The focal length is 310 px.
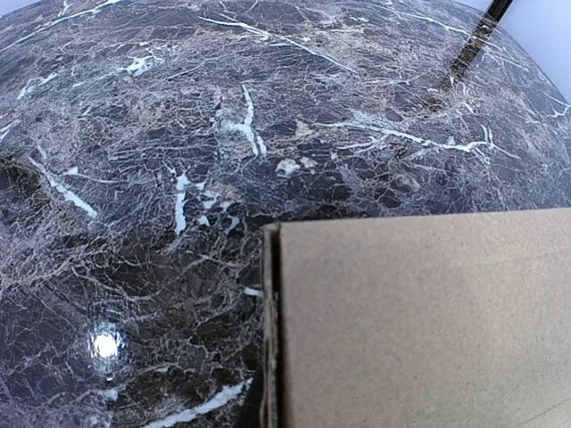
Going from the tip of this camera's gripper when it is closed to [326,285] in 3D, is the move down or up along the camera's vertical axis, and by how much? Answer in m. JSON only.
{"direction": "up", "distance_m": 0.041}

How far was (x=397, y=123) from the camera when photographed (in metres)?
0.23

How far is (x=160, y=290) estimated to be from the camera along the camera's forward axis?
150 millimetres

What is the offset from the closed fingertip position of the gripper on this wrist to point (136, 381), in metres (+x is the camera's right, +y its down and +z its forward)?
(-0.074, 0.029, 0.035)

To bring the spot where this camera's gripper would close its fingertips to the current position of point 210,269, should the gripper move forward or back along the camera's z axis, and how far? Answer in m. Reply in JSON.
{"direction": "forward", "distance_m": 0.067}

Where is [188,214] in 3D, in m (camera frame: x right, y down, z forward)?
(-0.051, -0.001, 0.171)

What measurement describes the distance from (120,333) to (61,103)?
187 millimetres

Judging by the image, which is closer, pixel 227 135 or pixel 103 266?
pixel 103 266

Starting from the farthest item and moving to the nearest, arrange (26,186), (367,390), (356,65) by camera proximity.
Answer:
1. (356,65)
2. (26,186)
3. (367,390)

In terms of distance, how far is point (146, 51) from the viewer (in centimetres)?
23.0

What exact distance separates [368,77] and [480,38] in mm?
334

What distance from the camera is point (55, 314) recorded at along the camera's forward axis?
0.435 feet

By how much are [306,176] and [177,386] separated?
144mm

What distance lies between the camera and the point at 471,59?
0.33 metres

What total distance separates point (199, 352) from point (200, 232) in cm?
6.5

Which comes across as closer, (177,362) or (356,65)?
(177,362)

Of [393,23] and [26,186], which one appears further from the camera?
[393,23]

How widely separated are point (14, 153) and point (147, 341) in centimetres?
17.6

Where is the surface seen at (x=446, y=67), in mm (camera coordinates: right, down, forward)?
(199, -175, 295)

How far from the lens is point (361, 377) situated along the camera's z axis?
1.80 inches

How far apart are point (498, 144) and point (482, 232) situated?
269 millimetres

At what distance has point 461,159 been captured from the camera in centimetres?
22.8

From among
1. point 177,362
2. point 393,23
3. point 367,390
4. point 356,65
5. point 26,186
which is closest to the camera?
point 367,390

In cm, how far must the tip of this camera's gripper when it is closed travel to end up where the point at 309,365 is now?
5.4

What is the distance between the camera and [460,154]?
9.06 inches

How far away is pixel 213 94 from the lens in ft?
0.70

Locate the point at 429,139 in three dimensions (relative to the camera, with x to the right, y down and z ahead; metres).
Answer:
(0.127, -0.064, 0.230)
